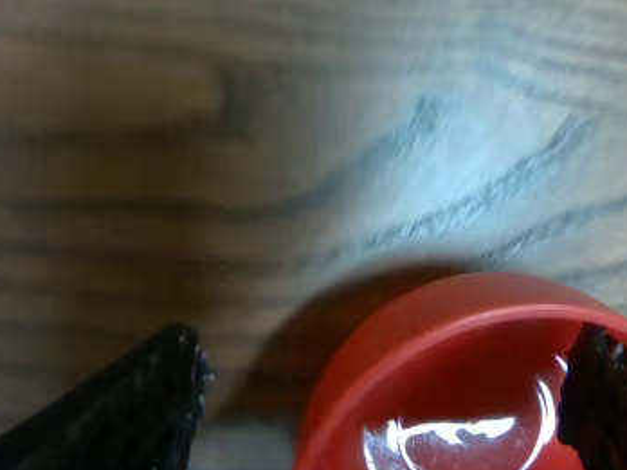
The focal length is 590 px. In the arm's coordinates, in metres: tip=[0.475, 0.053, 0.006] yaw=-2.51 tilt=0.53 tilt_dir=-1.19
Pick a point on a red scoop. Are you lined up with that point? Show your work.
Red scoop: pixel (492, 339)
Spot straight below the gripper: (389, 358)
Offset right in the image ~ 0.019 m
Offset up in the image ~ 0.001 m
Image right, in the arm's axes = (cos(yaw), sin(yaw)) = (cos(-2.51), sin(-2.51)) = (-0.807, -0.590)
Image up, in the arm's axes = (-sin(yaw), cos(yaw)) = (0.590, -0.807)
Move = offset right * image right + offset up * image up = 0.019 * (-0.807, -0.590) + 0.001 * (0.590, -0.807) = (-0.015, -0.012) m
New position = tip + move = (0.475, 0.053) + (-0.015, -0.012) = (0.460, 0.041) m
Length of the move = sqrt((-0.015)**2 + (-0.012)**2) = 0.019 m
Lined up (within 0.02 m)? 0.019 < 0.02, so yes
